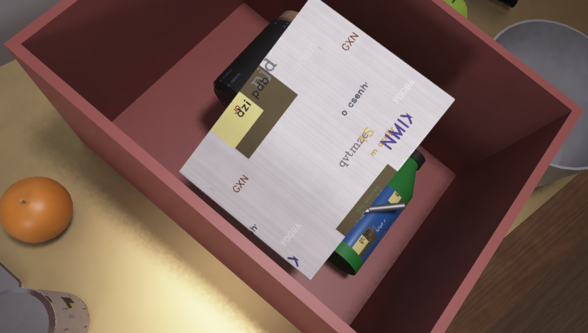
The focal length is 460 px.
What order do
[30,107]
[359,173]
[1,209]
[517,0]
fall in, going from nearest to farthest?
[359,173], [1,209], [30,107], [517,0]

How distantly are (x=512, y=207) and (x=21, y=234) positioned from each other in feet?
1.556

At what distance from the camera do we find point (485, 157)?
561 mm

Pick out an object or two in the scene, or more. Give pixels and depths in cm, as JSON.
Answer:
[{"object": "box", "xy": [315, 136], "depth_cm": 40.5}]

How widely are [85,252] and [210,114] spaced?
0.222 meters

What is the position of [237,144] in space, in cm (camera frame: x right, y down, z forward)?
(-5.1, -2.0, 41.4)

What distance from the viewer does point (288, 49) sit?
1.341 feet

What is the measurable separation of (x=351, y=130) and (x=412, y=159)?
206 mm

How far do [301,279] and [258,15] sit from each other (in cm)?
36.7

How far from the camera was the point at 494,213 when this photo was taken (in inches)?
16.07

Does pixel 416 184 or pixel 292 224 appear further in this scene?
pixel 416 184

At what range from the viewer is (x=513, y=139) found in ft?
1.658

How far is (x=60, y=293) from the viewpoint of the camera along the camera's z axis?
464 millimetres

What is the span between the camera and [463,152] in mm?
583

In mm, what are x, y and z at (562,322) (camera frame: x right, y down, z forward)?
(590, 343, 1014)

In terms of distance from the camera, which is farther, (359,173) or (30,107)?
(30,107)

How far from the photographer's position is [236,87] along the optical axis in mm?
472

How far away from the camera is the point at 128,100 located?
57.3 centimetres
